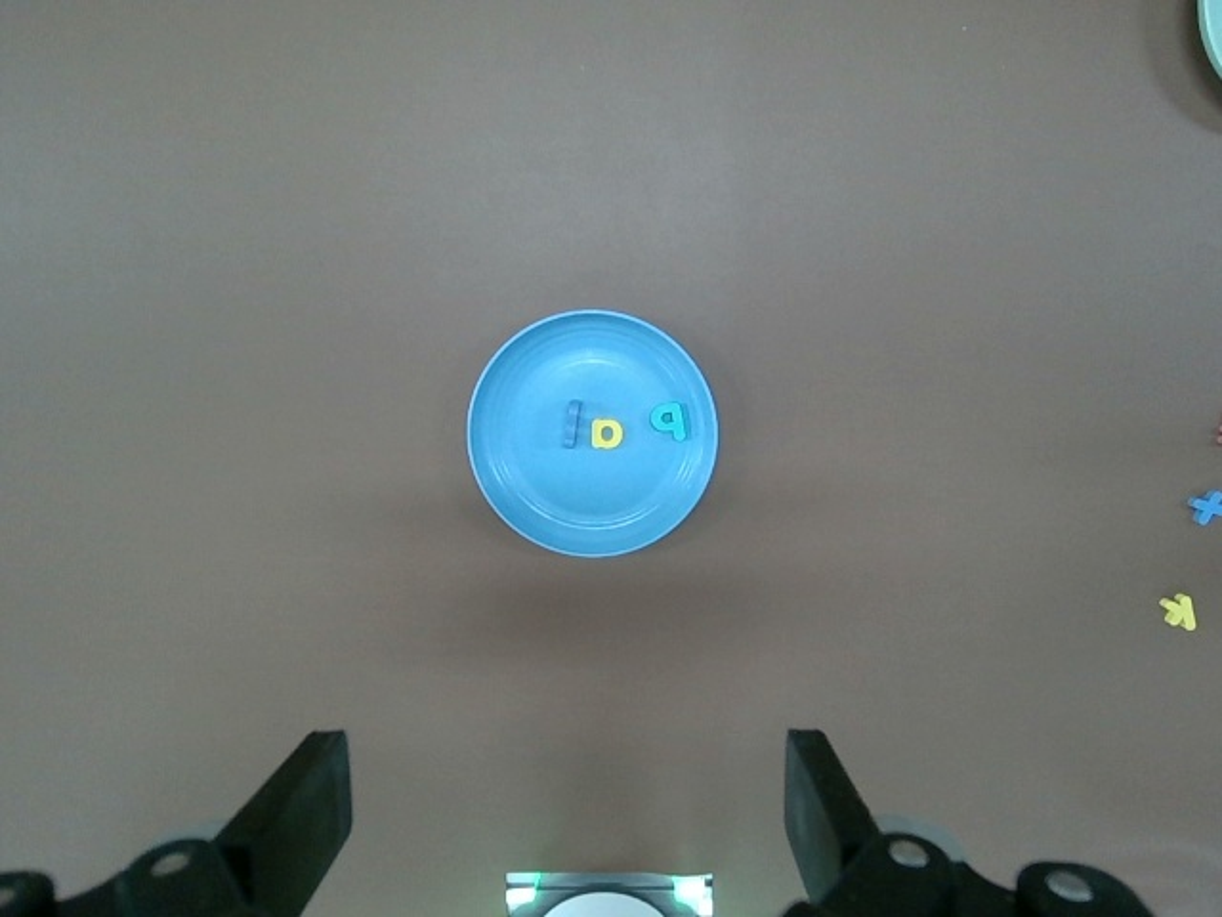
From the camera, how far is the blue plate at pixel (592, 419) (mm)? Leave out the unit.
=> 603
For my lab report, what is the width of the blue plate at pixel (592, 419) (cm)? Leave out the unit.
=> 19.7
